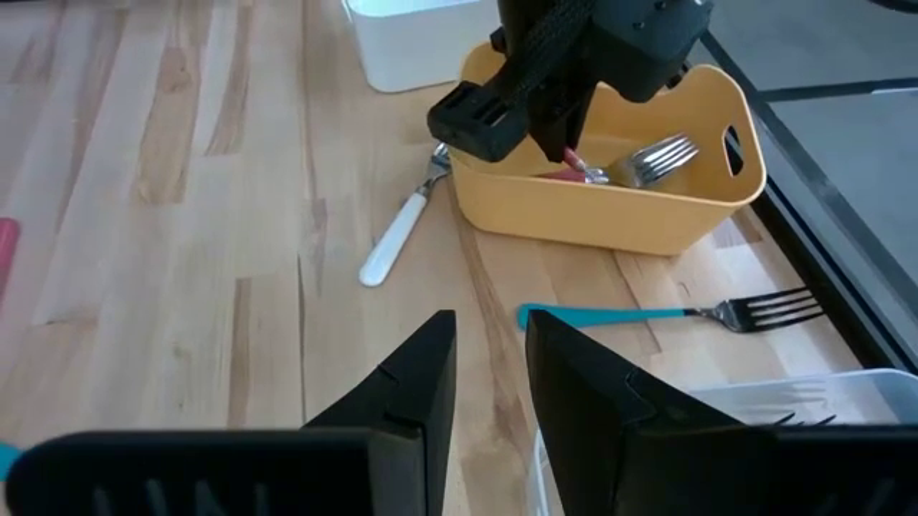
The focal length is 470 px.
Q1. What is the distance between the camera and the fork near (766, 313)?
A1. 0.318m

Q2. Could you tell me how far to the left or right the fork near (766, 313) is from the fingers?
A2. right: 0.201m

